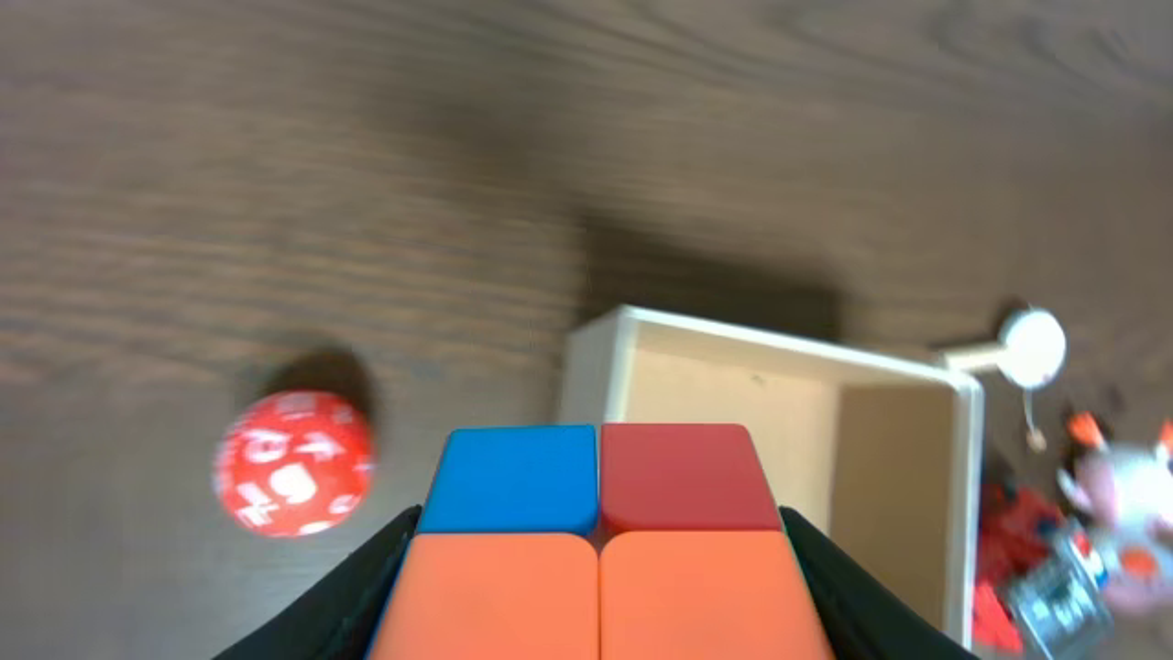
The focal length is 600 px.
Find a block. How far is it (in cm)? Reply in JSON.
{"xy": [515, 484], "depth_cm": 8.4}
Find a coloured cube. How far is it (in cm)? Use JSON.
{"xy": [682, 479], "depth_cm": 8.5}
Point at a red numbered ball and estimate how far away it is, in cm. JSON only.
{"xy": [290, 477], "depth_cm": 24.0}
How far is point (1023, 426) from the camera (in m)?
0.426
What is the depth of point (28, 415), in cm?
27.1
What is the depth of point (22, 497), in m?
0.267
